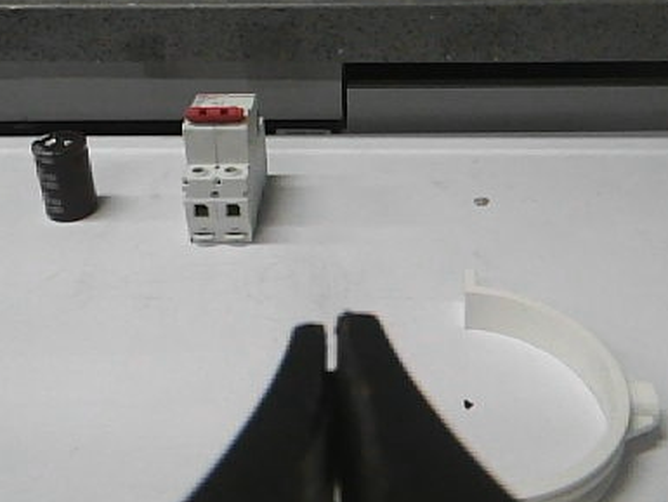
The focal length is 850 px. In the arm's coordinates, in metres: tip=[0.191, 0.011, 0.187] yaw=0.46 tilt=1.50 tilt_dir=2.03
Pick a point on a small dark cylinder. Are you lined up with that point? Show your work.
Small dark cylinder: pixel (61, 155)
Going straight down, the gripper lands: below the image
Offset right in the image ≈ -0.159 m
Offset up in the image ≈ 0.344 m
Image right, in the arm's axes = (cos(yaw), sin(yaw)) = (cos(0.46), sin(0.46)) = (0.896, 0.444)
Image up, in the arm's axes = (-sin(yaw), cos(yaw)) = (-0.444, 0.896)
Move = offset right × image right + offset up × image up = -0.159 × (0.896, 0.444) + 0.344 × (-0.444, 0.896) = (-0.295, 0.238) m
New position = tip + move = (0.191, 0.011) + (-0.295, 0.238) = (-0.104, 0.249) m
Distance to move = √((-0.295)² + 0.238²) = 0.379 m
Lined up (within 0.02 m)? 0.379 ≥ 0.02, so no
